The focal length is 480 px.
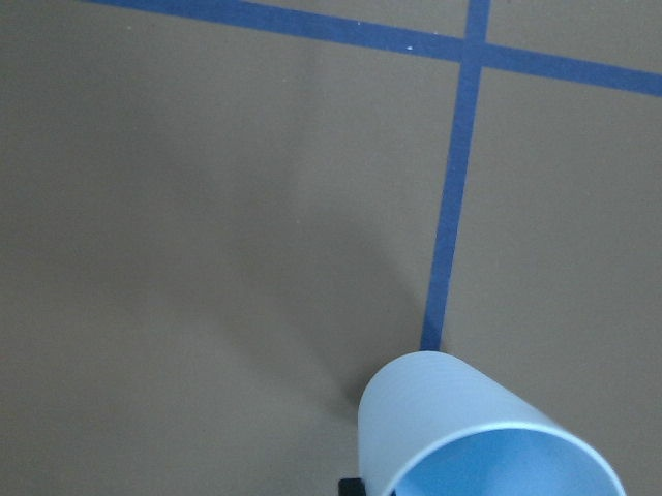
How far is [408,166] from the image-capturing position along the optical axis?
0.691ft

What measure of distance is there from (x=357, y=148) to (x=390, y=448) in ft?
0.392

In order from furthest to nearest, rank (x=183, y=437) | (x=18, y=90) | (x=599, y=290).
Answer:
(x=599, y=290) → (x=183, y=437) → (x=18, y=90)

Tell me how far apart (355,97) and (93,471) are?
0.197 m

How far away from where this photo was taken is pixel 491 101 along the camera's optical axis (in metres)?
0.212

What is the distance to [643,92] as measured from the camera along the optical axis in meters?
0.224

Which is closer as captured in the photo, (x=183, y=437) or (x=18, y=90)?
(x=18, y=90)

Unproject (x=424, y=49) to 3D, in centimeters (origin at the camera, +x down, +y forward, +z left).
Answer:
(-8.6, 20.4, -4.0)

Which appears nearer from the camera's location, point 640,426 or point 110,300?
point 110,300

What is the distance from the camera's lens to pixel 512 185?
220 mm

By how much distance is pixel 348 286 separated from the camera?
0.704 ft

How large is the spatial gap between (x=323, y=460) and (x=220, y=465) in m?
0.047

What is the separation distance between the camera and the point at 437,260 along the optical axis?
0.720ft

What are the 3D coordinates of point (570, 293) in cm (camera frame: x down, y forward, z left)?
(2.1, 23.4, -11.7)

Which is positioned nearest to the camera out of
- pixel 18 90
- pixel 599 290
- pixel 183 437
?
pixel 18 90

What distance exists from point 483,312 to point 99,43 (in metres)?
0.199

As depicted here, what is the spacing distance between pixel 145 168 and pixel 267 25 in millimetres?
76

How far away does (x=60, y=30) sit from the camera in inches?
7.12

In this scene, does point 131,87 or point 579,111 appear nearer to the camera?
point 131,87

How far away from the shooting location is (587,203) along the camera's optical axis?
0.228m

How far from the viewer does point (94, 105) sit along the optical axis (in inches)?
7.34

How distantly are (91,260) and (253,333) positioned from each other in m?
0.073

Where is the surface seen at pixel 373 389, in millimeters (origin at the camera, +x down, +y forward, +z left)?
(60, 208, -19)
